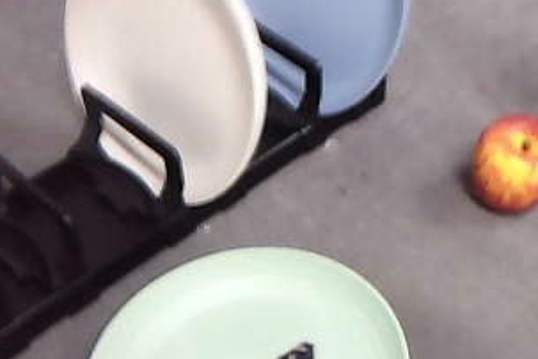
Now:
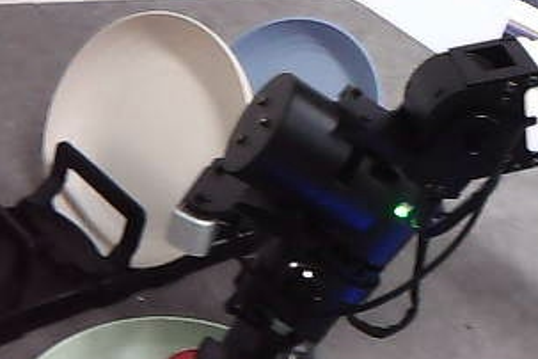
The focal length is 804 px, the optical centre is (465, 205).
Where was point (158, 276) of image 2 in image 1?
[219, 202]
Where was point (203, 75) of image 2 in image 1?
out of view
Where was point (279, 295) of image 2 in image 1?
moved
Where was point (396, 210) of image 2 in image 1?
moved
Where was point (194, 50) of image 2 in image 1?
out of view
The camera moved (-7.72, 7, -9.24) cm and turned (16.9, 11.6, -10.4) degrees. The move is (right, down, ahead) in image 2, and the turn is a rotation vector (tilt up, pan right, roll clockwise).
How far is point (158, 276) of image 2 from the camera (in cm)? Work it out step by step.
Match in image 1: (219, 202)
Lens distortion: small
Corrected for the turn = (219, 202) rotated by (-16.9, -11.6, 10.4) degrees = (-5, 389)
Shift in x = -5 − 158 = -163 px
Pixels from centre = -5 − 465 = -470 px
Depth = (focal length × move right − pixels from centre × move ahead) ÷ shift = (804 × (-7.72) − (-470) × (-9.24)) ÷ (-163) = (-6206.88 − 4342.8) ÷ (-163) = -10549.68 ÷ (-163) = 64.7 cm
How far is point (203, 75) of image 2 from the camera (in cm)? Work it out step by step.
Match in image 1: out of view, so can't triangulate
Depth ≈ 63.5 cm
